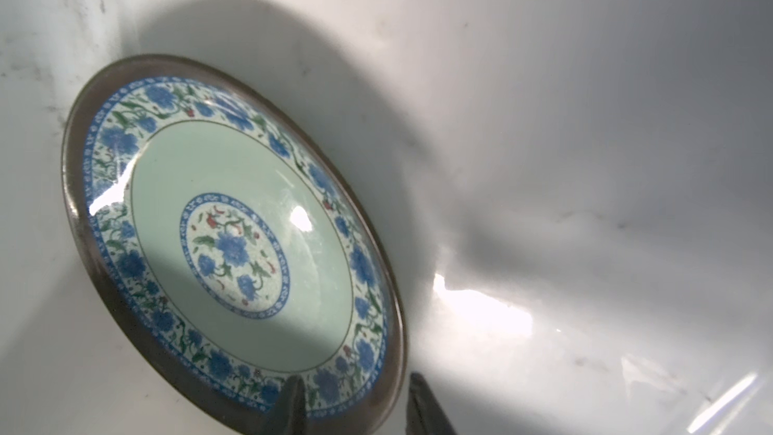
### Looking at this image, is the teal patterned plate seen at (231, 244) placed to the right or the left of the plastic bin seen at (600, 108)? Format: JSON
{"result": "left"}

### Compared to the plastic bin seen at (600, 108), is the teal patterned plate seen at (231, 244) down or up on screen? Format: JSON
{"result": "down"}

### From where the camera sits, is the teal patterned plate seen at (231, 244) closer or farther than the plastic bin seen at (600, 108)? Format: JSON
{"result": "farther"}

